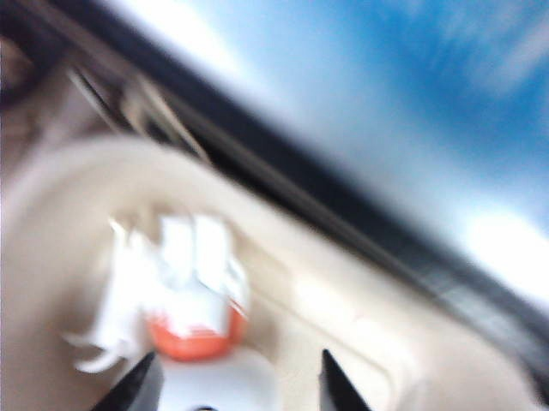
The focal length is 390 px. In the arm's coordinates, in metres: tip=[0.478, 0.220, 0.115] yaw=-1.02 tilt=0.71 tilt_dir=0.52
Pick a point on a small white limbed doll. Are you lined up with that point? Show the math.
Small white limbed doll: pixel (177, 257)
Going straight down, the gripper lands at: (256, 316)
Offset right in the image ≈ -0.031 m
Offset up in the image ≈ 0.025 m
Image right, in the arm's axes = (cos(yaw), sin(yaw)) = (cos(-1.02), sin(-1.02)) = (0.523, -0.852)
Image up, in the arm's axes = (-sin(yaw), cos(yaw)) = (0.852, 0.523)
Move = offset right × image right + offset up × image up = -0.031 × (0.523, -0.852) + 0.025 × (0.852, 0.523) = (0.005, 0.039) m
New position = tip + move = (0.478, 0.220) + (0.005, 0.039) = (0.483, 0.259) m
Distance to move = √(0.005² + 0.039²) = 0.039 m
Lined up (within 0.02 m)? 0.039 ≥ 0.02, so no
